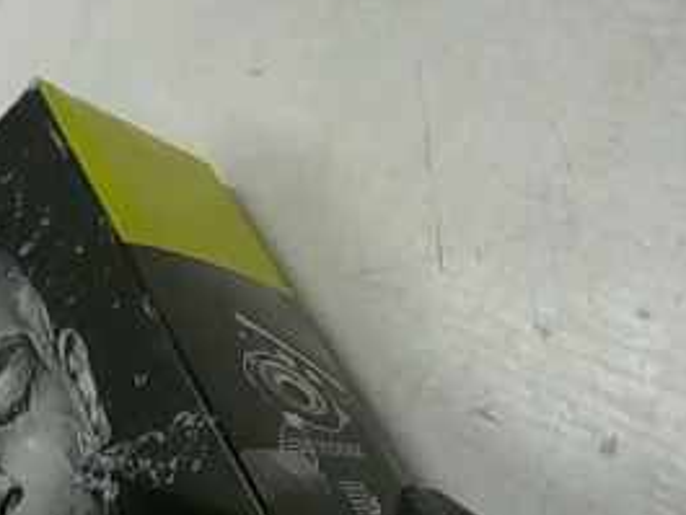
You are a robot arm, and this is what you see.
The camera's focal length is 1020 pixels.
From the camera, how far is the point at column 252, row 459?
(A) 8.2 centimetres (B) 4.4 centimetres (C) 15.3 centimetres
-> C
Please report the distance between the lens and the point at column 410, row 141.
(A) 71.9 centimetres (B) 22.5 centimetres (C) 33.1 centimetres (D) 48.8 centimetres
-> B
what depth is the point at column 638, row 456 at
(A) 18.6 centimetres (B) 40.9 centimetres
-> A
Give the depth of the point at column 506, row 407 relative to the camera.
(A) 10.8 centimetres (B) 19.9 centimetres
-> B
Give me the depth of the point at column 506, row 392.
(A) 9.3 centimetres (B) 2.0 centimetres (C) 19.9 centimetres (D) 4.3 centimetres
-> C
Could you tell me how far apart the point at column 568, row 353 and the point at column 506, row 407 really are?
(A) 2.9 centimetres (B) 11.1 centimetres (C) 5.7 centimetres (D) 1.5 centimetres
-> D
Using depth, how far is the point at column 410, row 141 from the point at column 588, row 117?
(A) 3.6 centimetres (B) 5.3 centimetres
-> A
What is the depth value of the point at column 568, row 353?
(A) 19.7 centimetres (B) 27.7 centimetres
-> A
